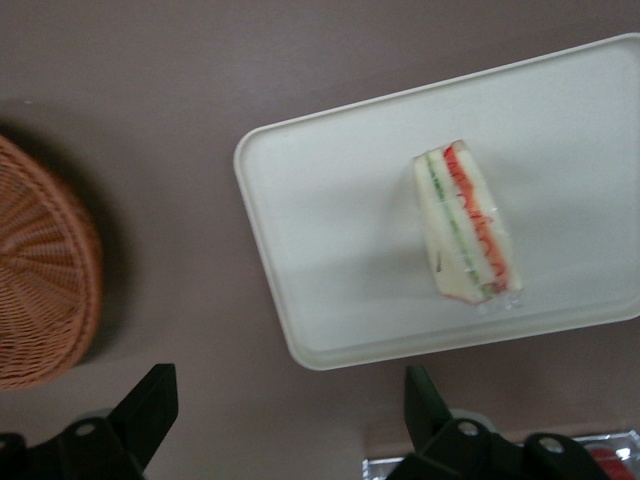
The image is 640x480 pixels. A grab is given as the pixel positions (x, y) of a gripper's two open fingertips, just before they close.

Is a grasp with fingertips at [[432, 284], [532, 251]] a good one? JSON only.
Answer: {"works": true}

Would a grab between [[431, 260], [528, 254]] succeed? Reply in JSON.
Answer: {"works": true}

